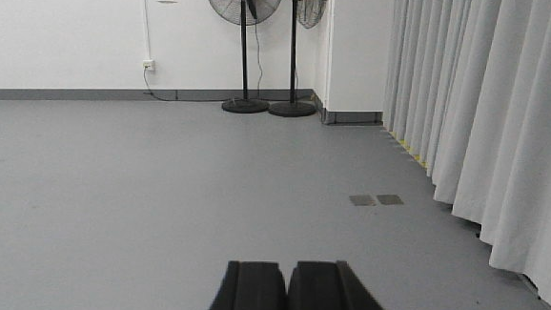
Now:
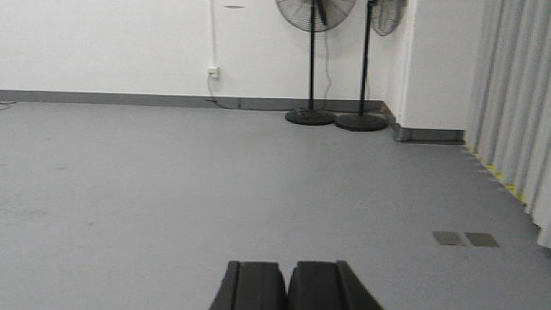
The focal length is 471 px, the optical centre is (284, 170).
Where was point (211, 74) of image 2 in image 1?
[146, 68]
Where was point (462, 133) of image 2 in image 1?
[380, 114]
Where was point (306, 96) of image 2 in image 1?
[240, 87]
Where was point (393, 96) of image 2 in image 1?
[319, 84]
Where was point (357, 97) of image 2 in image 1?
[288, 86]
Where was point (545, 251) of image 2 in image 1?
[439, 205]
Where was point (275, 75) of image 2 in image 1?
[209, 67]
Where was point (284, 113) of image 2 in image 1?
[220, 103]
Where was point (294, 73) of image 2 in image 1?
[228, 65]
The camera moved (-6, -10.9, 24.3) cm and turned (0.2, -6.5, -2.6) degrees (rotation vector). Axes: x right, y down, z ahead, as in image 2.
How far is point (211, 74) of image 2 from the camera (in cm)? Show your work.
Match in image 1: (146, 68)
Lens distortion: small
Without the rotation = (146, 68) rotated by (-0.2, 6.5, 2.6) degrees = (207, 67)
Disparity in y = 67 - 74 = -7 px, too small to triangulate
Estimated depth: about 382.4 cm
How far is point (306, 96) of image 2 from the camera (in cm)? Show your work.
Match in image 1: (240, 87)
Lens distortion: small
Without the rotation = (240, 87) rotated by (-0.2, 6.5, 2.6) degrees = (297, 88)
Disparity in x = 297 - 306 = -9 px, too small to triangulate
Estimated depth: about 384.2 cm
